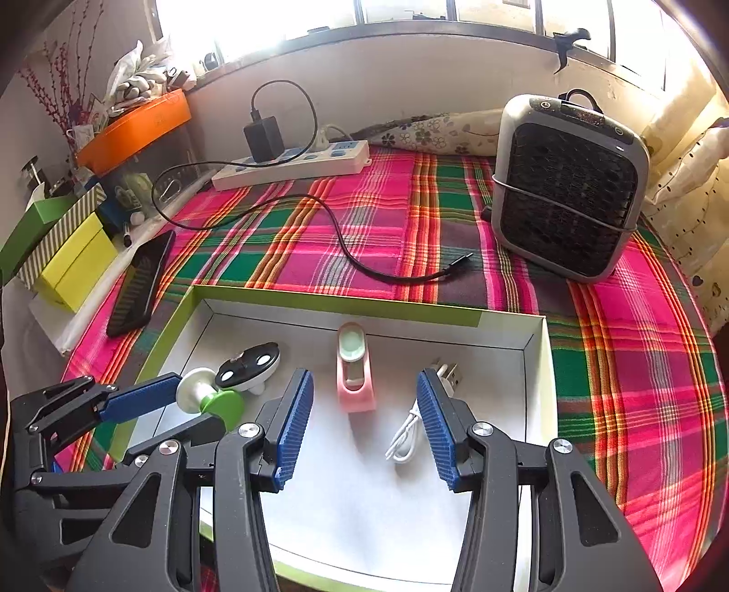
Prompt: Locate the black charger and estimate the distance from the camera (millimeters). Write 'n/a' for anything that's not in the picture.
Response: column 263, row 136, 339 mm

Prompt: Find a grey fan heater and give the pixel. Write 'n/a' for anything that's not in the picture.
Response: column 567, row 186

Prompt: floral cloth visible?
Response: Yes.

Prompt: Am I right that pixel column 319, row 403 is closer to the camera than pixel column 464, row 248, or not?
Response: Yes.

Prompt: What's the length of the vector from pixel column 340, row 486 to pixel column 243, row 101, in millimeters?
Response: About 587 mm.

